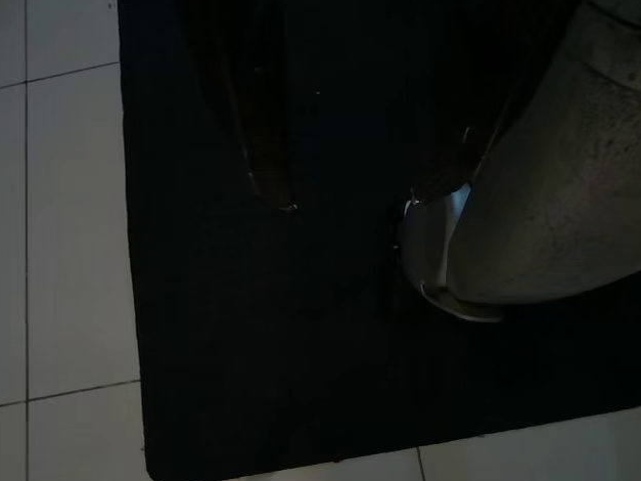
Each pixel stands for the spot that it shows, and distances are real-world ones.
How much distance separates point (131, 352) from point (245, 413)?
17.1cm

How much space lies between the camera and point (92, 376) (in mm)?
512

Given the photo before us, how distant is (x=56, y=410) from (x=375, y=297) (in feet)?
1.405

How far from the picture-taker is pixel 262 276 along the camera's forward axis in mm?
504

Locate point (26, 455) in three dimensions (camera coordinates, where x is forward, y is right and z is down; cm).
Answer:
(49.6, -36.7, 26.8)

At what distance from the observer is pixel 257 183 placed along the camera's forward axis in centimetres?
9.3

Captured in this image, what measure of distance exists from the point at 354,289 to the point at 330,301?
0.105 ft

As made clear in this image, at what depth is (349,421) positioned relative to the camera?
45.6 centimetres

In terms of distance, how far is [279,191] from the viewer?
0.318 ft

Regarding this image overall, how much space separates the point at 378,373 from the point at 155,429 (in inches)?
10.79

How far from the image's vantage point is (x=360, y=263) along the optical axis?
1.628ft

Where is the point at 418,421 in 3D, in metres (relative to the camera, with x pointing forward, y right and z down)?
(0.450, 0.111, 0.203)

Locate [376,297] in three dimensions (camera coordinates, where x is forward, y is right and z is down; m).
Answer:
(0.485, 0.067, 0.068)

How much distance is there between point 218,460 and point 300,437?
0.323ft

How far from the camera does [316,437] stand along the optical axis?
17.91 inches

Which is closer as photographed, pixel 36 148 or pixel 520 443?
pixel 520 443

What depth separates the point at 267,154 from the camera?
0.081m

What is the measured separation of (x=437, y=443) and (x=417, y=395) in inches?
2.16

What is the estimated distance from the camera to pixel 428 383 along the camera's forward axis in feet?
1.502
